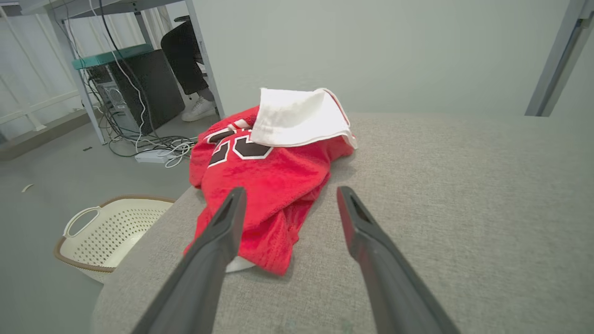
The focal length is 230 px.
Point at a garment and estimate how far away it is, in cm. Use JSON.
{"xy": [178, 41], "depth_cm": 125.9}
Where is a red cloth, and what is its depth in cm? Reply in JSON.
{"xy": [283, 179], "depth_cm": 22.3}
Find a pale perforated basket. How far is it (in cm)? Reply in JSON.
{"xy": [93, 249], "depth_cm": 60.8}
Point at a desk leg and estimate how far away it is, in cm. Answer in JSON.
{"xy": [58, 27], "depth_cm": 108.4}
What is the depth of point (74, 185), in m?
1.132
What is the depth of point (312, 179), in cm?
22.4
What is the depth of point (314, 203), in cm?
24.4
